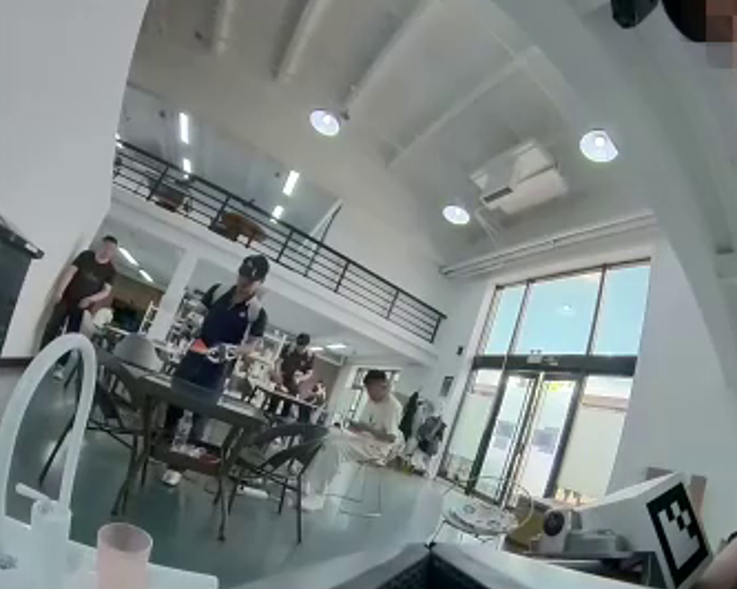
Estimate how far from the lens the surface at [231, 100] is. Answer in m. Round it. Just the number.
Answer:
6.43
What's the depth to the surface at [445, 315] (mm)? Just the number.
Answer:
7494
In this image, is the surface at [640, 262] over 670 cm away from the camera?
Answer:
no
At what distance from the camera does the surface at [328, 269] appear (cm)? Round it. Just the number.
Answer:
671
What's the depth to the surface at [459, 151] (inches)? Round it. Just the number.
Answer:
235
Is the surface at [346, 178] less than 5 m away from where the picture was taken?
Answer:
no
